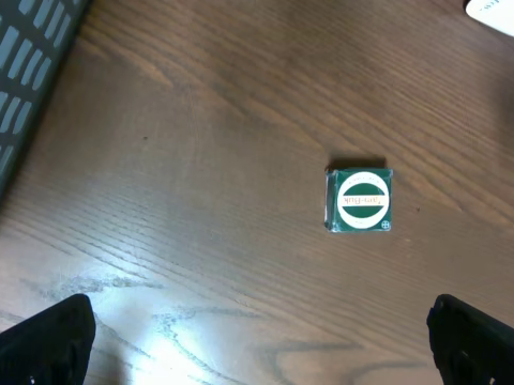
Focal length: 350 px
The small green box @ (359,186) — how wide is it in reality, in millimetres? ~66 mm
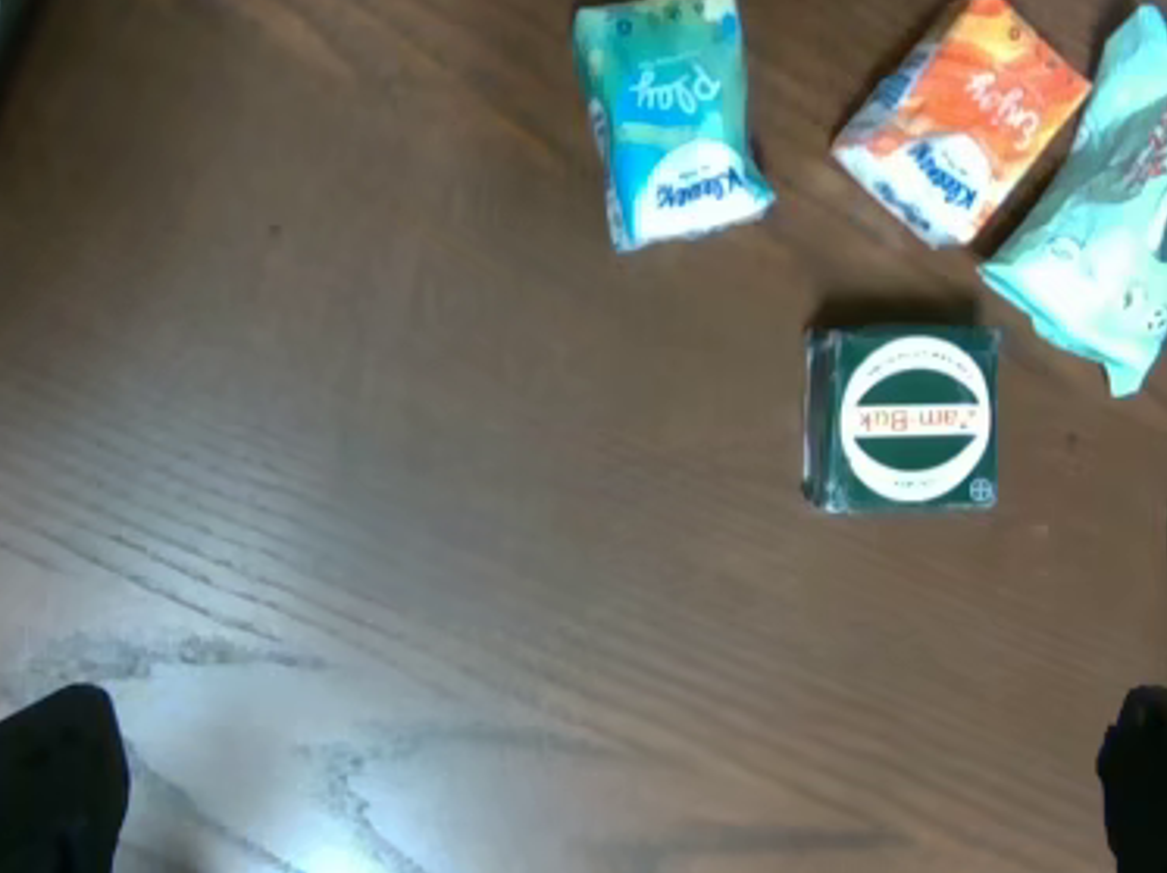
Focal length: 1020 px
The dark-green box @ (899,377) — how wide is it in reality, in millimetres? ~65 mm
